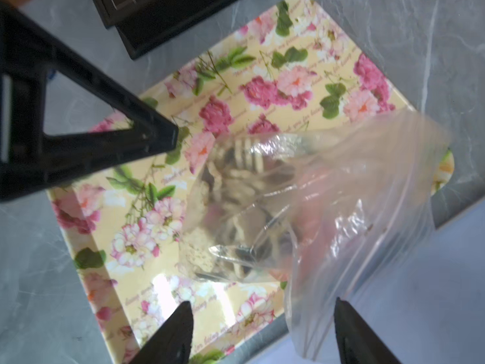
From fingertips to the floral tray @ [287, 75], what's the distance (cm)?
approx. 19.2 centimetres

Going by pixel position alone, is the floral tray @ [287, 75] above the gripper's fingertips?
yes

